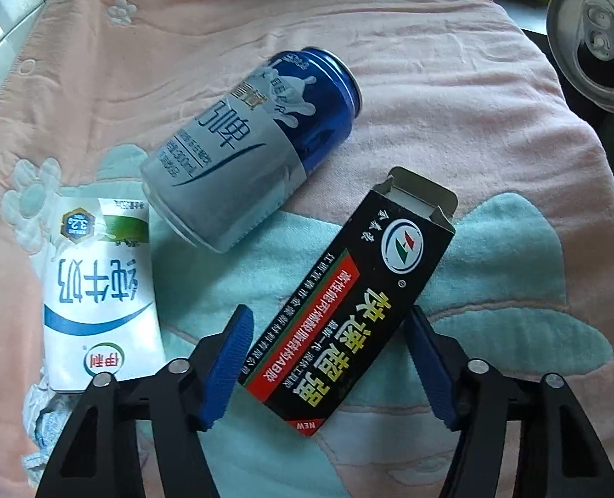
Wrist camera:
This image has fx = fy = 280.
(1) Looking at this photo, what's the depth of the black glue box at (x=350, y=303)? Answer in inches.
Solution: That's 4.3in.
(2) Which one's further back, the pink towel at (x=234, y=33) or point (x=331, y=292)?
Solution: The more distant is the pink towel at (x=234, y=33).
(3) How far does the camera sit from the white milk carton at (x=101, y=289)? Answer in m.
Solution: 0.110m.
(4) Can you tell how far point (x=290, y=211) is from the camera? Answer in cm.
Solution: Depth: 15.4cm.
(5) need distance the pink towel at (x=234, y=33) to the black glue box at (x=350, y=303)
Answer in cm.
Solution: Straight line: 34.2cm.
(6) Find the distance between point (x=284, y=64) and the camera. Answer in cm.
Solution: The depth is 11.1cm.
